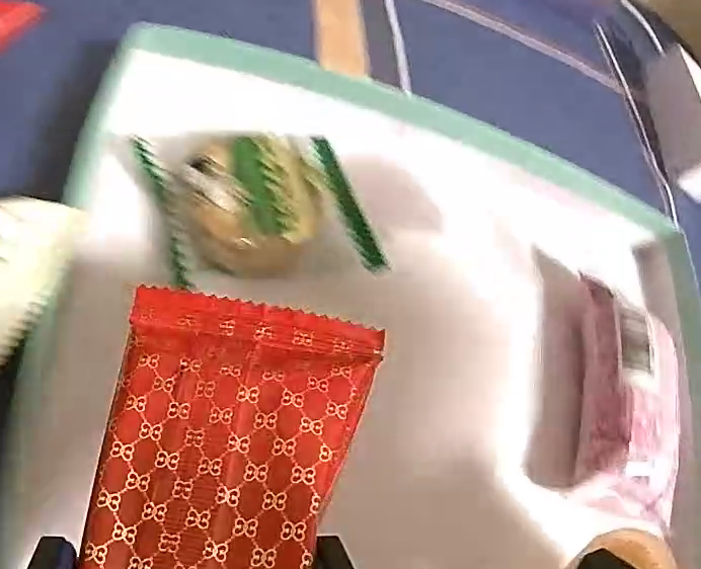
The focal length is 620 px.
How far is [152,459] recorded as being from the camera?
0.331 ft

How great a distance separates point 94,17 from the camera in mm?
228

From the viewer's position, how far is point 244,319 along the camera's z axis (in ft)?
0.38

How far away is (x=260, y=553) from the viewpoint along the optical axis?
0.10 meters

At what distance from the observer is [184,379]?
10.8cm

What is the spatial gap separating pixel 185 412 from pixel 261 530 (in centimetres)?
2.5

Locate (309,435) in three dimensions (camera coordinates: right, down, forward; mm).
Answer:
(-7, 27, 110)

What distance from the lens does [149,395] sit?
106 mm

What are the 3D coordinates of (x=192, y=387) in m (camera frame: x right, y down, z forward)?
(-0.028, 0.018, 0.108)

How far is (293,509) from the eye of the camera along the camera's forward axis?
0.10 m

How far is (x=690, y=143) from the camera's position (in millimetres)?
341

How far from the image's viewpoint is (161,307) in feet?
0.37

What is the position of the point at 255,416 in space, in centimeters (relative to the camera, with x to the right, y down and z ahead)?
(-1.7, 2.4, 10.9)
